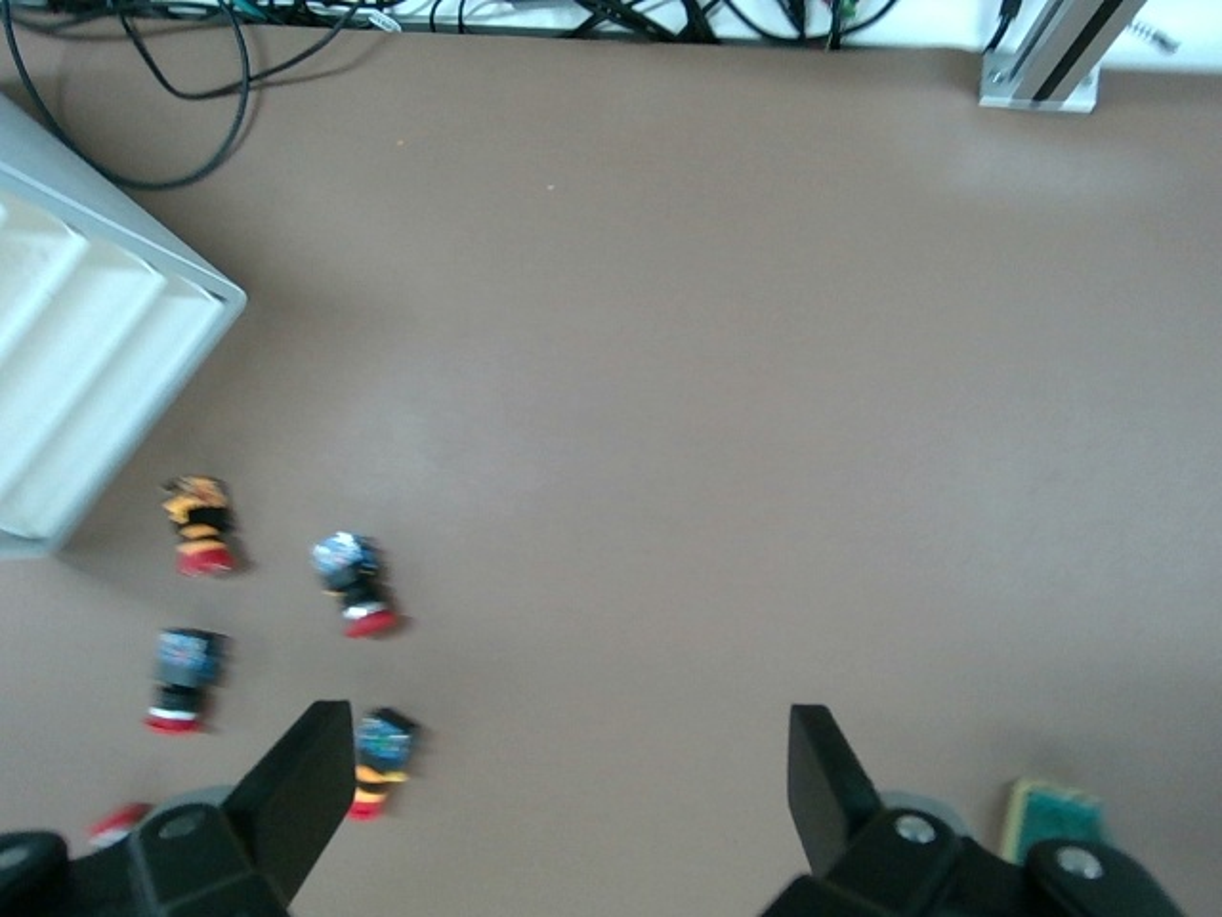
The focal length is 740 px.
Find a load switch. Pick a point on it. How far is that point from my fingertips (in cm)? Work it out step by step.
Where the fingertips would meet: pixel (570, 746), depth ≈ 16.4 cm
Load switch: pixel (1053, 816), depth ≈ 47.8 cm
Ahead = object depth − fingertip depth = 47.8 − 16.4 = 31.4 cm
Right of the fingertips ≈ 29.4 cm
Down from the fingertips ≈ 16.6 cm
Straight-line distance = √(ahead² + right² + down²) = √(31.4² + 29.4² + 16.6²) = 46.1 cm
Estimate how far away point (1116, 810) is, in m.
0.50
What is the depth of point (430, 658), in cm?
57.8
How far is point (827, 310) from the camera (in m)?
0.56
